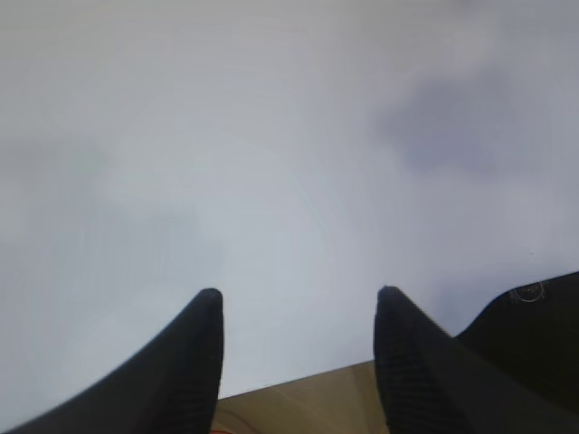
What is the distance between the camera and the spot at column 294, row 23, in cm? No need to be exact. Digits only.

36

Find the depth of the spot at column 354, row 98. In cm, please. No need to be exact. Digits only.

35

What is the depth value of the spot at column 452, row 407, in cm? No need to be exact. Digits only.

7

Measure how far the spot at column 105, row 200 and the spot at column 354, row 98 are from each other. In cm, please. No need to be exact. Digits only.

22

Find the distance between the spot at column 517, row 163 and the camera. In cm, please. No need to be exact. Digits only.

33

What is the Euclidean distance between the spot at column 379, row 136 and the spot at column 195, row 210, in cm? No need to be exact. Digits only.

16

